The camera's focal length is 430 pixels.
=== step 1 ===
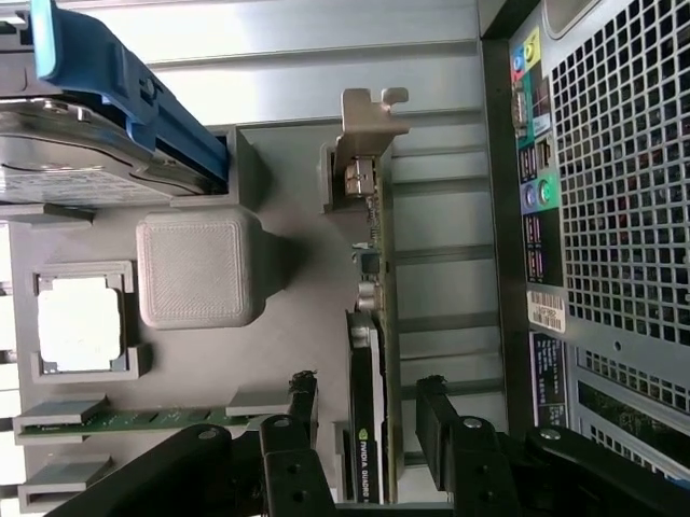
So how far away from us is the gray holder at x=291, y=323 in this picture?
about 24.3 cm
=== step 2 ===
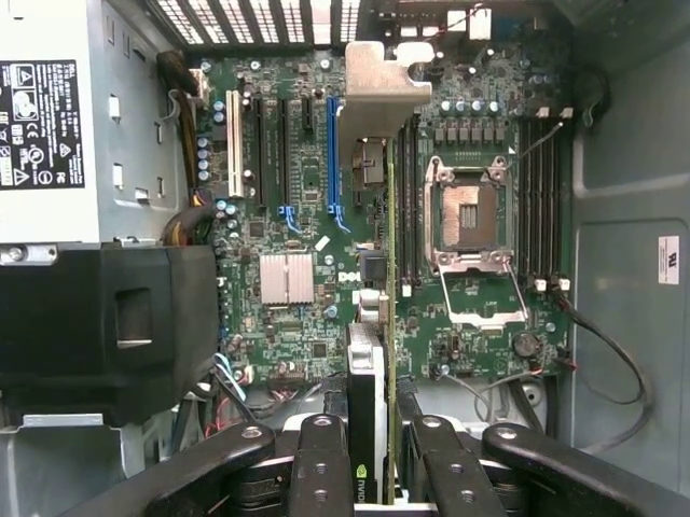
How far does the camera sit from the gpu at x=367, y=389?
about 12.6 cm
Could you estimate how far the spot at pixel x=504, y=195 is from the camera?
about 36.6 cm
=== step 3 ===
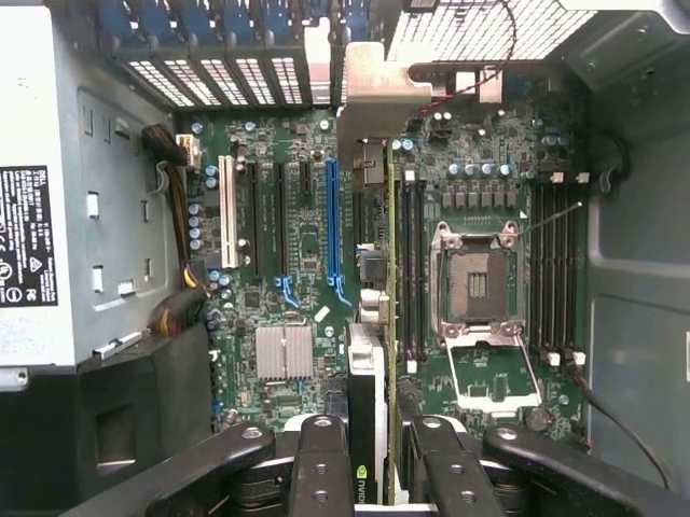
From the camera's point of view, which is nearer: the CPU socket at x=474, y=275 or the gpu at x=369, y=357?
the gpu
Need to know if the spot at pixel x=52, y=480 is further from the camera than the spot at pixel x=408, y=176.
no
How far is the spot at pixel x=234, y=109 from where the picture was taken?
about 33.1 cm
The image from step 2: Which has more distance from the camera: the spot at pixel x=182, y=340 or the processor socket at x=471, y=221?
the processor socket at x=471, y=221
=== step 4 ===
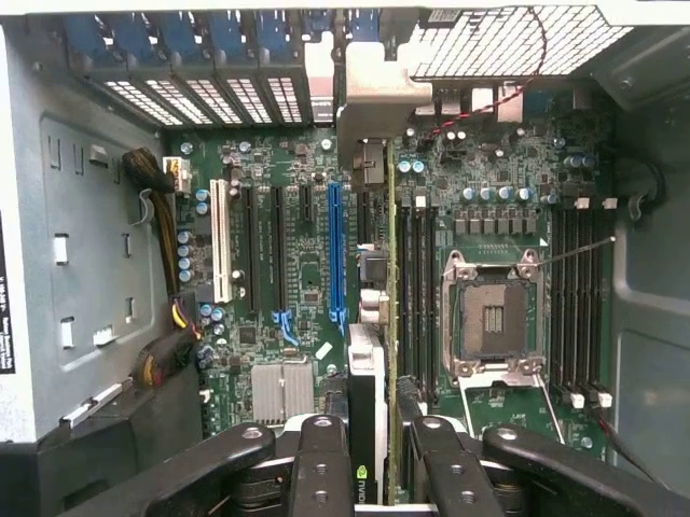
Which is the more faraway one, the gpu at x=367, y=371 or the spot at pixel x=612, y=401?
the spot at pixel x=612, y=401
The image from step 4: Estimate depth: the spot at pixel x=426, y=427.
about 10.7 cm
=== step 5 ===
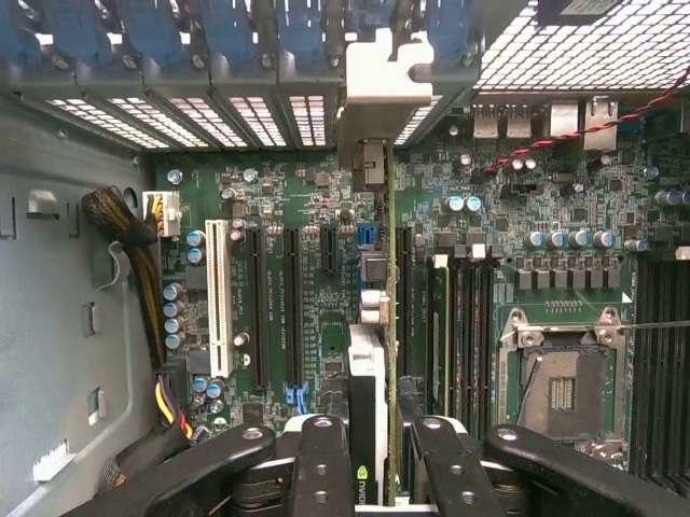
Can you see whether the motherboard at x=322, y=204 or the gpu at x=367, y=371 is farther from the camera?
the motherboard
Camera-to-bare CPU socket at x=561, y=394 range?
about 24.9 cm
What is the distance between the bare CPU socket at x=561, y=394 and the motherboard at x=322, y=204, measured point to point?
about 17.9 cm
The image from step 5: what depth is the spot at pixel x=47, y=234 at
about 15.6 cm
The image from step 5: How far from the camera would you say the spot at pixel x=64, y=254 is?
about 16.5 cm
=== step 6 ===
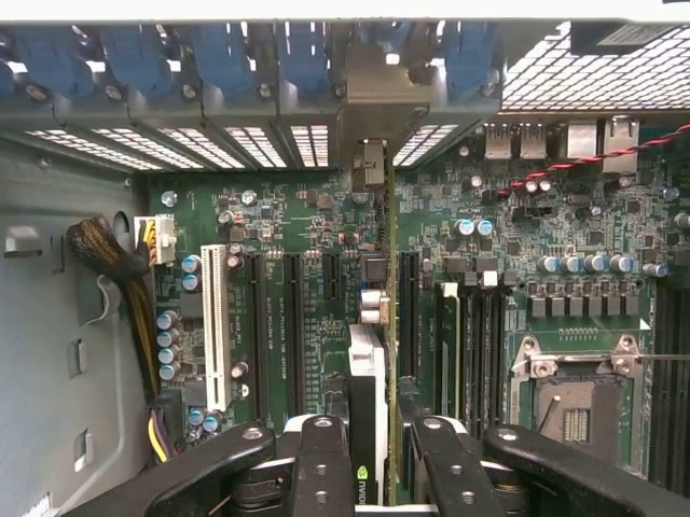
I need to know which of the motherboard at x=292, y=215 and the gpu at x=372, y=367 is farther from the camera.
the motherboard
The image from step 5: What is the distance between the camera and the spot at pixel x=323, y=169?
about 23.8 cm
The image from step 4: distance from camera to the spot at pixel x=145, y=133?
about 27.6 cm
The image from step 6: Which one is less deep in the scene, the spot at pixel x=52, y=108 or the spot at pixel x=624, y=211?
the spot at pixel x=52, y=108
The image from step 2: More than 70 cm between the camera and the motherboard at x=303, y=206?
no
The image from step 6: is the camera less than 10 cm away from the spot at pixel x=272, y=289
no
